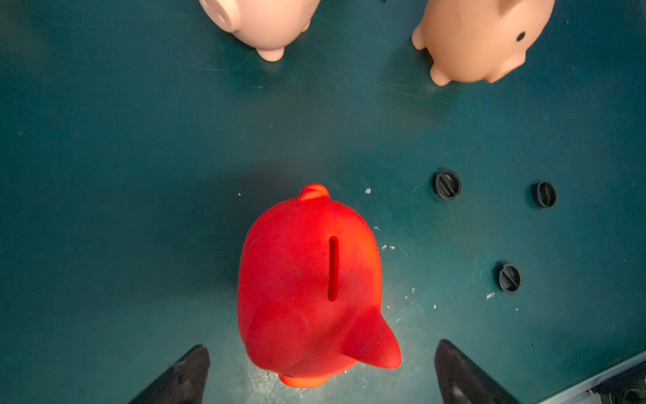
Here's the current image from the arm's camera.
Which side of the image would the pink pig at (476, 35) move toward on its way to the red piggy bank, the left or the right?
Left
Relative to the red piggy bank, is the pink pig closer to or farther from the camera?
Farther
versus the small black slotted cap at (447, 186), is the red piggy bank farther or closer in camera depth?
Closer
When the small black slotted cap at (447, 186) is moved to the red piggy bank, does it go right or left in the photo?
Left
